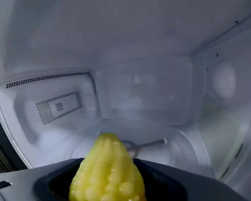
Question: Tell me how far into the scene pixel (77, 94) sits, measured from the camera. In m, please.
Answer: Roughly 0.249 m.

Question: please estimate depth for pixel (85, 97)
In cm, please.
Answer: The depth is 27.4 cm.

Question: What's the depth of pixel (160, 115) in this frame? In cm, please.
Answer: Looks like 24.2 cm.

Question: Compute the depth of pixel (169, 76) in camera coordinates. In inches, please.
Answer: Somewhere near 8.4 in.

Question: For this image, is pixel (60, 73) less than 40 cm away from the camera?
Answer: yes

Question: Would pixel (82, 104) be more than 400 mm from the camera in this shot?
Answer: no

